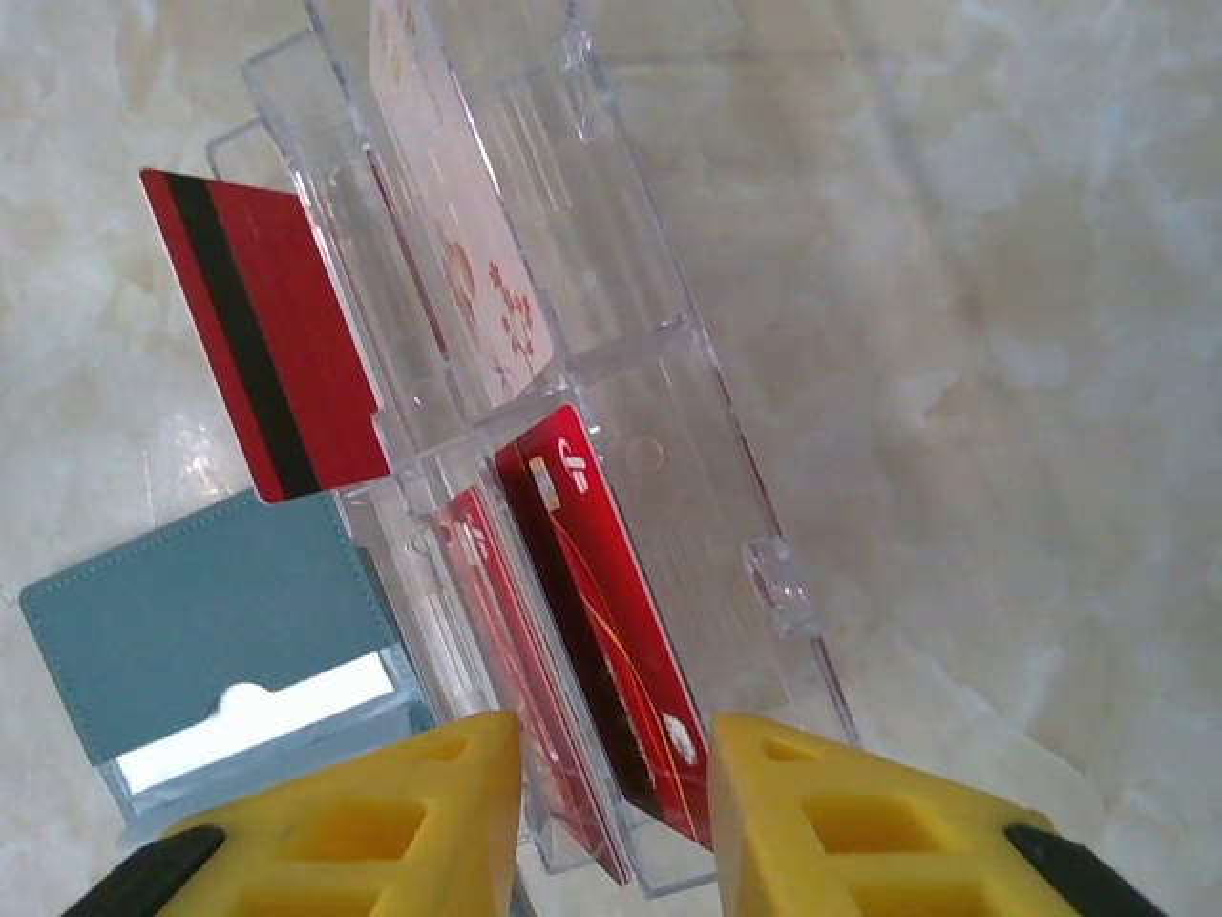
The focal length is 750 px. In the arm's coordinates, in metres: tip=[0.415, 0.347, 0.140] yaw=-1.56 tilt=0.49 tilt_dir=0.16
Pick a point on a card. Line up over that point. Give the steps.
Card: at (558, 491)
Where the gripper would land: (631, 671)
Gap right in the picture ≈ -0.014 m
Gap up in the picture ≈ 0.032 m
Picture right, in the arm's axes = (cos(yaw), sin(yaw)) = (cos(-1.56), sin(-1.56)) = (0.011, -1.000)
Picture up, in the arm's axes = (-sin(yaw), cos(yaw)) = (1.000, 0.011)
Move = gap right × picture right + gap up × picture up = -0.014 × (0.011, -1.000) + 0.032 × (1.000, 0.011) = (0.032, 0.014) m
Goal = tip + move = (0.415, 0.347) + (0.032, 0.014) = (0.447, 0.361) m
Length of the move = √(0.032² + 0.014²) = 0.035 m
Lined up to begin with (within 0.02 m)? 0.035 ≥ 0.02, so no
